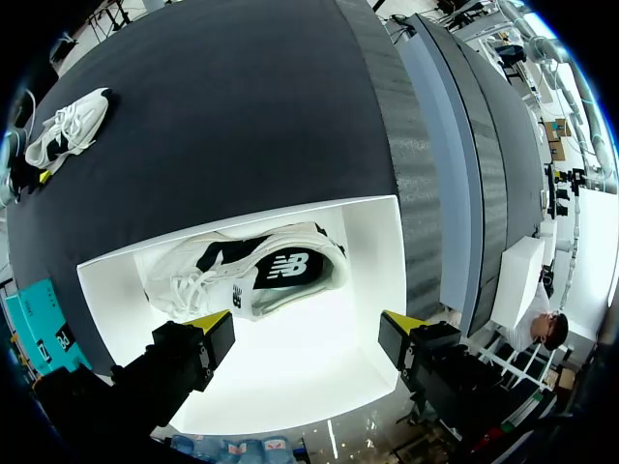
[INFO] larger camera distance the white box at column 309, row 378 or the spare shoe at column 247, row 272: The white box
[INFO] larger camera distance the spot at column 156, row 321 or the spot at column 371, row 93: The spot at column 371, row 93
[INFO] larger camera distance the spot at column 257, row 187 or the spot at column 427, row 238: The spot at column 427, row 238
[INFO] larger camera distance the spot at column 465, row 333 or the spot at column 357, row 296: The spot at column 465, row 333
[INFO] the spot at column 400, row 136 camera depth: 34.0 cm
